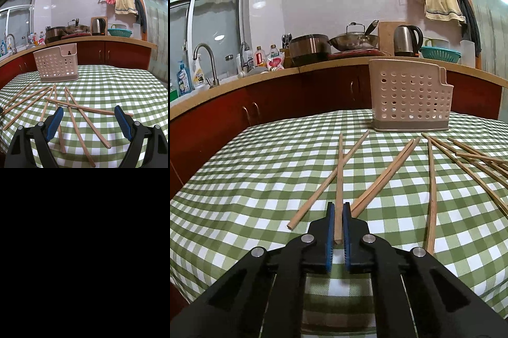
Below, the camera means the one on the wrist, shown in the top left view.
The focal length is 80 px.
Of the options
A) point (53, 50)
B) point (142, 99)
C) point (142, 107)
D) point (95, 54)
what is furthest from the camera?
point (95, 54)

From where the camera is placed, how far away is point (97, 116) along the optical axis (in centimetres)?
16.8

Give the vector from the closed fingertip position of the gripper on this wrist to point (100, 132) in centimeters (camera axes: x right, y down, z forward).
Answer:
(2.3, 5.1, 0.5)

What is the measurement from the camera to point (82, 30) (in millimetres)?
819

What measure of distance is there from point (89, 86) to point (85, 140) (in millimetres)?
181

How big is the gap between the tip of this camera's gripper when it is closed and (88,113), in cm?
5.7

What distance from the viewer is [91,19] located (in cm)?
89.5

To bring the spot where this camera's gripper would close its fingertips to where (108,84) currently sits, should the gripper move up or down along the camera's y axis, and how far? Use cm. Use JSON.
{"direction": "up", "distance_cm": 4.2}

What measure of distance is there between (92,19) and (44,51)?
3.538ft

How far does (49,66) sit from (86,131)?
0.876 ft

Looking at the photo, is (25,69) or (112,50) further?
(25,69)

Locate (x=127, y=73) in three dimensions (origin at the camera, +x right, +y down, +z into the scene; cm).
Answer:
(21.6, -5.5, 35.3)

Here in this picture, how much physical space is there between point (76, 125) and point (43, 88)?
0.696 ft

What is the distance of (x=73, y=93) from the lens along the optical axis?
0.822ft

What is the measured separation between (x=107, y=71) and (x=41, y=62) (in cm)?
30.4

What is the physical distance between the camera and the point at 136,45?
426mm

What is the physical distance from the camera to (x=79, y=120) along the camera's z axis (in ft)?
0.530

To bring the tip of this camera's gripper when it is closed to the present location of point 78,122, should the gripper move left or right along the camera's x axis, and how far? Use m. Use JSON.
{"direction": "left", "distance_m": 0.021}

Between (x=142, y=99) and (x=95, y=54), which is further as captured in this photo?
(x=95, y=54)

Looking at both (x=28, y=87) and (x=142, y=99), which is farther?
(x=28, y=87)

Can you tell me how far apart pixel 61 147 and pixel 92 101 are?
0.474 feet

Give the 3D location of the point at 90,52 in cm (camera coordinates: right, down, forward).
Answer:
(5.2, -27.0, 64.5)

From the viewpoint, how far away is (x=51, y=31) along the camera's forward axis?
0.843 meters

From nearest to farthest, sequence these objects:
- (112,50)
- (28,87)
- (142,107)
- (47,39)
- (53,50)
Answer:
(142,107), (53,50), (28,87), (112,50), (47,39)

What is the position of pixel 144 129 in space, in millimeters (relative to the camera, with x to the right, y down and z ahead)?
(63, 47, 55)

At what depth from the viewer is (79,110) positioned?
0.187 metres

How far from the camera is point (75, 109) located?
192mm
